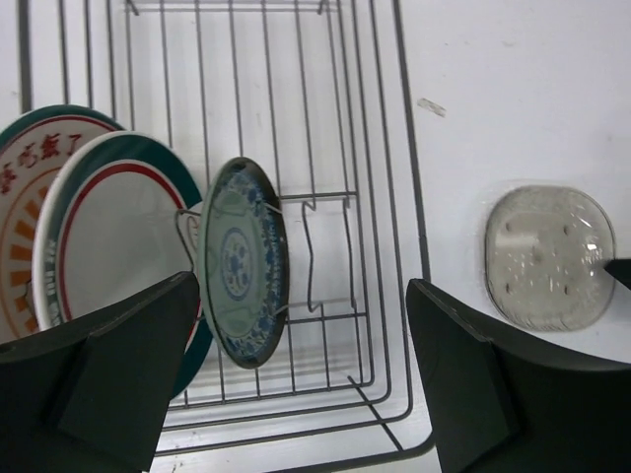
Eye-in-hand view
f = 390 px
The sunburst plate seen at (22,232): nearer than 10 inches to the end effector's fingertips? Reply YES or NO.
YES.
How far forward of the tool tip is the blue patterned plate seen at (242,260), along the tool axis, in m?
About 0.091 metres.
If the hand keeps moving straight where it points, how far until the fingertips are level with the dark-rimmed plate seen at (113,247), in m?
About 0.063 metres.
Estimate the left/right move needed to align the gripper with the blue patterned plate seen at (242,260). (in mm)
50 millimetres to the left.
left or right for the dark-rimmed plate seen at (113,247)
Left.
